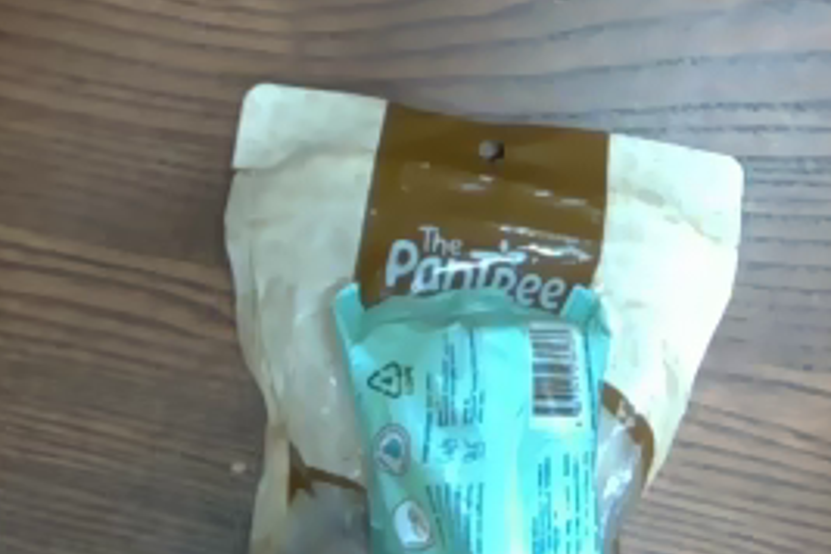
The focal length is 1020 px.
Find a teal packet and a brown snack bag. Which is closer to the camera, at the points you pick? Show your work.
Teal packet: at (477, 371), depth: about 26.6 cm
Brown snack bag: at (403, 200), depth: about 29.3 cm
Compare the depths: 26.6 < 29.3
Answer: teal packet
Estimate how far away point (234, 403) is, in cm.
31.6
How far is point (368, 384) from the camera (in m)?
0.254
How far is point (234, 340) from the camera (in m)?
0.316
